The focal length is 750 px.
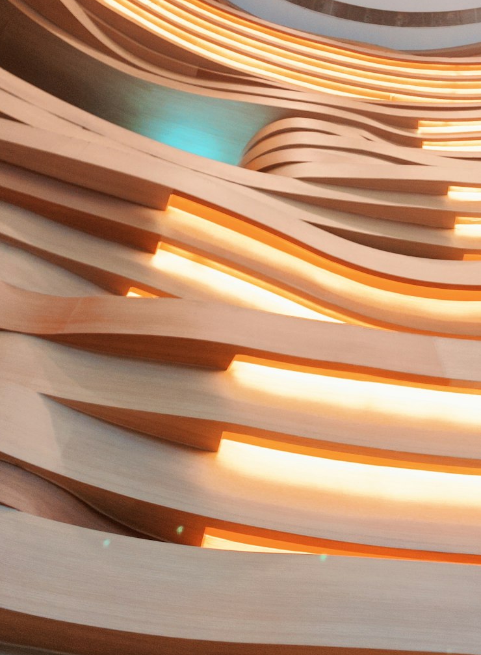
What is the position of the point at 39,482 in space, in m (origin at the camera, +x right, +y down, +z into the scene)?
(-0.58, 0.44, 2.19)

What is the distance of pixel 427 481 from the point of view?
97.9 inches

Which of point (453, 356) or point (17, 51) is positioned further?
point (17, 51)

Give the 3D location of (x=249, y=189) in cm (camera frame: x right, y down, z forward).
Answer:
(5, -73, 398)

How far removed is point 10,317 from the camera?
258 centimetres

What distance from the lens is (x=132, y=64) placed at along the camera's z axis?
19.8ft

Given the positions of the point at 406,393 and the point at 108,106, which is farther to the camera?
the point at 108,106

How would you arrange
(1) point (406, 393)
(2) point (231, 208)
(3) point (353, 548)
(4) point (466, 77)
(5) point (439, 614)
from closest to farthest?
(5) point (439, 614) < (3) point (353, 548) < (1) point (406, 393) < (2) point (231, 208) < (4) point (466, 77)

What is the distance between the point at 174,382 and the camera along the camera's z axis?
2.55 m

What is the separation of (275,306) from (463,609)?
1.66 metres

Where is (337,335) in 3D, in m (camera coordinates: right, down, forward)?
(0.34, 0.03, 2.65)

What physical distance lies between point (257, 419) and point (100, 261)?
1.03 meters

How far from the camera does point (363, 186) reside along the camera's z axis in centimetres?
463

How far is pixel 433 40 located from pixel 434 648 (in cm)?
1025

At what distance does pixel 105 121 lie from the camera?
12.9 feet

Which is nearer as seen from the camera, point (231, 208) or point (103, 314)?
point (103, 314)

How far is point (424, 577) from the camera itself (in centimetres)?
192

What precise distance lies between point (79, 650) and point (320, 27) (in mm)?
10241

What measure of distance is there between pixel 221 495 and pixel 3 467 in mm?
641

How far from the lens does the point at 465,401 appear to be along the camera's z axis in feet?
8.76

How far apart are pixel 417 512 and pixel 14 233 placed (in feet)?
5.90

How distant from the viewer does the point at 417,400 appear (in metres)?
2.67

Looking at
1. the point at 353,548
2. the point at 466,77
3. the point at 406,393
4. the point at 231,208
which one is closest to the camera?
the point at 353,548
